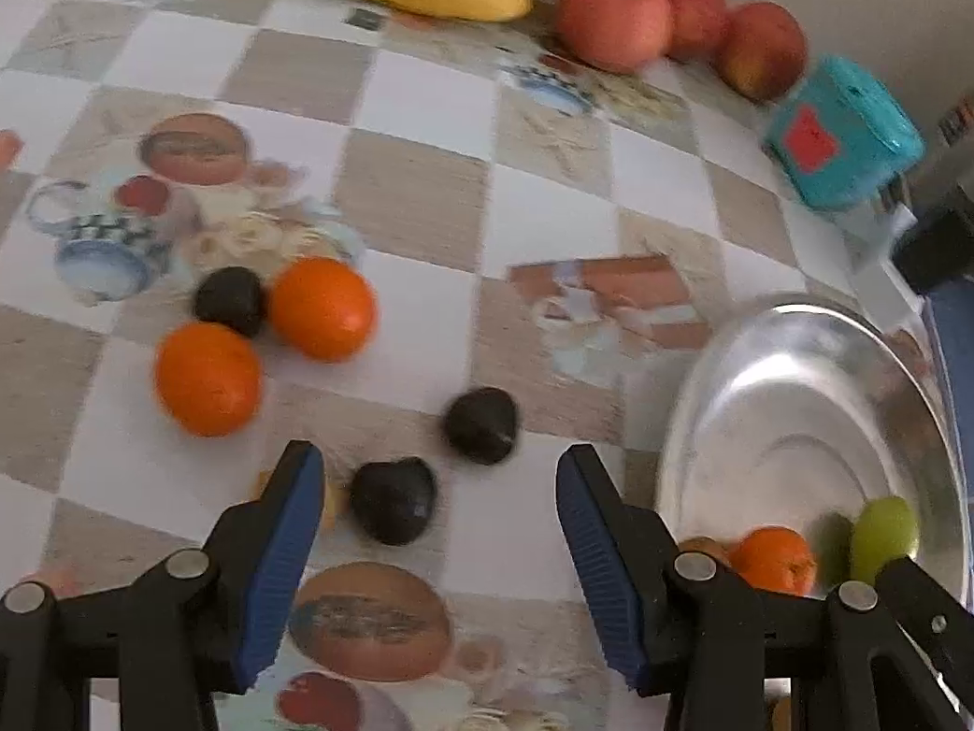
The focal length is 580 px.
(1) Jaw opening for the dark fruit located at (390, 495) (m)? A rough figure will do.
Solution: 0.03 meters.
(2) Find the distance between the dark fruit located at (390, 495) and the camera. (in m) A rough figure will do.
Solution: 0.16 meters.
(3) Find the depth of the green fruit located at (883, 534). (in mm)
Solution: 178 millimeters.
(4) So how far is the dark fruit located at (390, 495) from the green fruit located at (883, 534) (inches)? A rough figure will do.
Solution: 8 inches.
